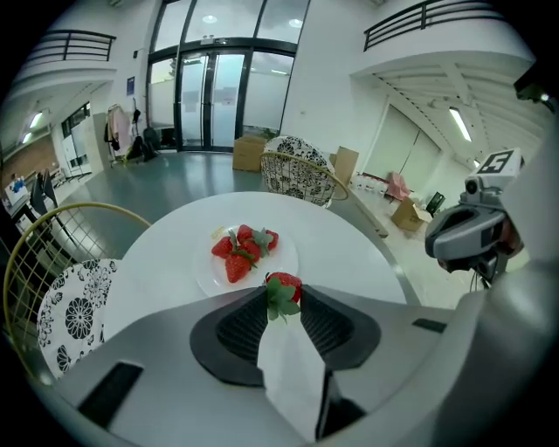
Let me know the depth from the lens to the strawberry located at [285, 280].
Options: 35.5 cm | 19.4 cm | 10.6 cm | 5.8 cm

10.6 cm

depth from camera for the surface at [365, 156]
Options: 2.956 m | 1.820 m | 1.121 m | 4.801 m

2.956 m

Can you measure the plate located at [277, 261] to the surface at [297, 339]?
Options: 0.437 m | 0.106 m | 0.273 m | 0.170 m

0.106 m

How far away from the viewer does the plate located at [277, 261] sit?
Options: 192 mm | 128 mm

192 mm

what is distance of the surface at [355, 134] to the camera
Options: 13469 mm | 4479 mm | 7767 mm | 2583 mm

2583 mm

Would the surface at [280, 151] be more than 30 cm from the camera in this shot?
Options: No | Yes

Yes

